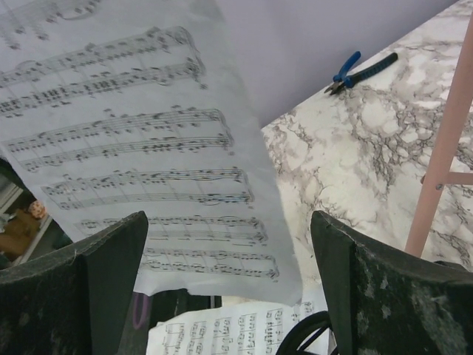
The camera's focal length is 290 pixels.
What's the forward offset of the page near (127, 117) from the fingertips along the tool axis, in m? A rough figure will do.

approximately 0.06 m

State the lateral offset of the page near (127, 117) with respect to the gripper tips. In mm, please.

left 61 mm

